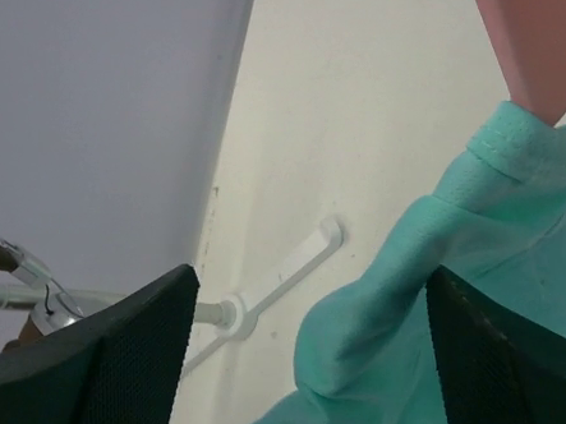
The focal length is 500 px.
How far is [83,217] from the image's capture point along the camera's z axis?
0.65m

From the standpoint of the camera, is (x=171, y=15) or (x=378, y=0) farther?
(x=171, y=15)

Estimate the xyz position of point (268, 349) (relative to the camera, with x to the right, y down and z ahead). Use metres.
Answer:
(-0.016, 0.170, 0.620)

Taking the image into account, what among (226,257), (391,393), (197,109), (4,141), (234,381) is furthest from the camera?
(197,109)

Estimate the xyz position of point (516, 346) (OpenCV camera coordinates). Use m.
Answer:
(0.041, 0.024, 0.083)

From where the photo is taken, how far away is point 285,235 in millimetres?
650

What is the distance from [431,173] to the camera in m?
0.55

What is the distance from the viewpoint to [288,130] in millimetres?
696

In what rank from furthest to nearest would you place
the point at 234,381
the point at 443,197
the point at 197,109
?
the point at 197,109, the point at 234,381, the point at 443,197

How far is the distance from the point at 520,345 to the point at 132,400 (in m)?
0.08

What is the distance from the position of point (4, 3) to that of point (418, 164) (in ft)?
1.61

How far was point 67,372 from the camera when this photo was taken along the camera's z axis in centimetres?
8.2

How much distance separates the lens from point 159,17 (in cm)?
72.5

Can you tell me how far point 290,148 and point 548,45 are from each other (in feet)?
1.92

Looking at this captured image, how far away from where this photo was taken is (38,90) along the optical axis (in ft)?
1.98

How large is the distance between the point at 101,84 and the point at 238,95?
201mm

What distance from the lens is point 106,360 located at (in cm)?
9.4

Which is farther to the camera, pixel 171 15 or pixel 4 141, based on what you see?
pixel 171 15

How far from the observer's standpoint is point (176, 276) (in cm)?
13.9

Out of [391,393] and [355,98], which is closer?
[391,393]

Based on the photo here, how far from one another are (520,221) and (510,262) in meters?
0.02

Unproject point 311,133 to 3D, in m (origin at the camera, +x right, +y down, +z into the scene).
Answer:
(0.039, -0.105, 0.670)

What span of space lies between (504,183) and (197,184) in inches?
26.52
